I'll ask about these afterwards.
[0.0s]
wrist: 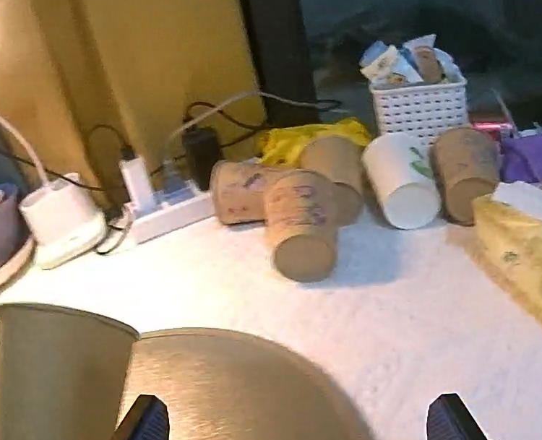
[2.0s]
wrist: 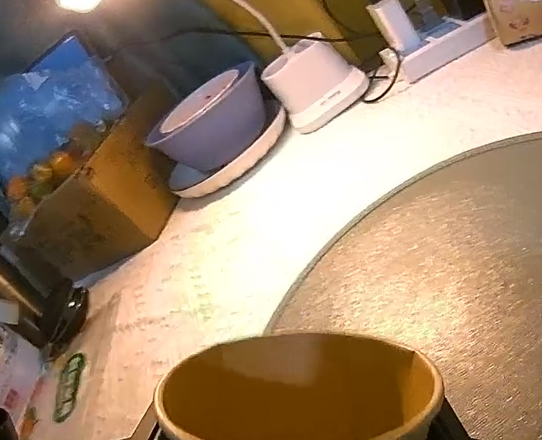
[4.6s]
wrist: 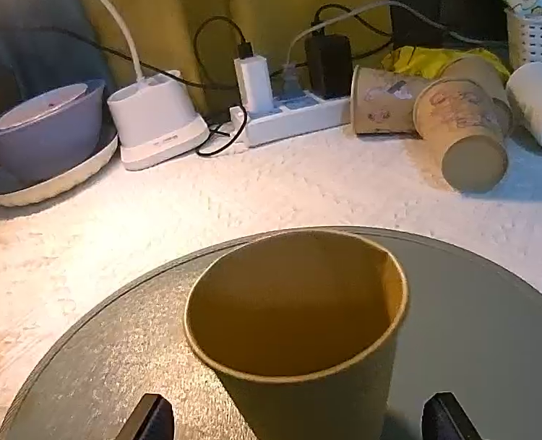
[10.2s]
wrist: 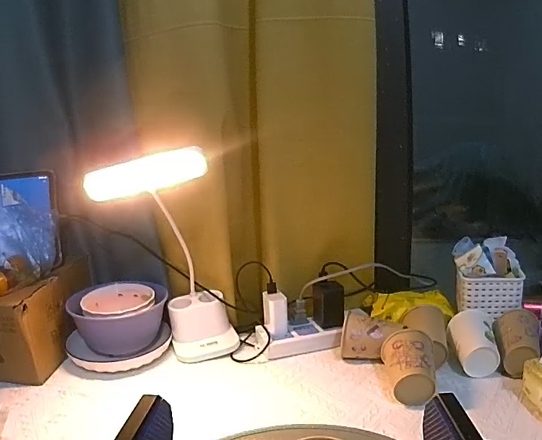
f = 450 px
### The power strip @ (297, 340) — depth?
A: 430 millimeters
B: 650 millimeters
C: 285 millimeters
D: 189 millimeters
B

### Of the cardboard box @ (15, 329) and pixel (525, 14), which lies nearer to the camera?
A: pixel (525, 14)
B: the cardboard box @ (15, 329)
B

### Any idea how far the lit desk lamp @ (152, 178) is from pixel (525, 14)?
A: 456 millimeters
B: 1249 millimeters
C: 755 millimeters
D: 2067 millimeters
C

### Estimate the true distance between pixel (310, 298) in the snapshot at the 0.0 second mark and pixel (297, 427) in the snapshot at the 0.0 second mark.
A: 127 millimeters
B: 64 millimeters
A

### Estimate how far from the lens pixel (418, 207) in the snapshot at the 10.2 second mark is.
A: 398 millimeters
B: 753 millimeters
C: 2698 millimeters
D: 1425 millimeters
B

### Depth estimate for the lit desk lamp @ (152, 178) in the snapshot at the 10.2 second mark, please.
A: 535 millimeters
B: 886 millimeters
A

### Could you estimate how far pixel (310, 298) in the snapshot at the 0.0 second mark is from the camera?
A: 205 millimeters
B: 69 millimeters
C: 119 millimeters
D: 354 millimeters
D

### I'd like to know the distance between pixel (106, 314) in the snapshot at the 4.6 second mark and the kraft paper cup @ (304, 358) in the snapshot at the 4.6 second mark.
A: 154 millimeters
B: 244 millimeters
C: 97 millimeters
A

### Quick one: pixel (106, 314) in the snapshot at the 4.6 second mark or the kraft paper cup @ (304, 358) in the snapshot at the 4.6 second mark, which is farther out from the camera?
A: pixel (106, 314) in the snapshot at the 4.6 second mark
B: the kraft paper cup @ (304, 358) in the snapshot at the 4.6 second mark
A

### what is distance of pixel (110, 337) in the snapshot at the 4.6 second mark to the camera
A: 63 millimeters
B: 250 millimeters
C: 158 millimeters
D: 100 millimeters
B

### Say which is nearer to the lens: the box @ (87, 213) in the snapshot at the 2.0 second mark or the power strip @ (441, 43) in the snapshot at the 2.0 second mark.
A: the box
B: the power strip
B

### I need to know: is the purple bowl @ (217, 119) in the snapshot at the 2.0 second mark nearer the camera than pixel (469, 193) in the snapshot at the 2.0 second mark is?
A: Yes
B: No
B

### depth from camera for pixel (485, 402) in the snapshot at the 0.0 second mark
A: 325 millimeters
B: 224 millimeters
B

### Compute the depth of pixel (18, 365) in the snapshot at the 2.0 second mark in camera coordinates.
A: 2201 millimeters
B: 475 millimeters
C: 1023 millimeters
B

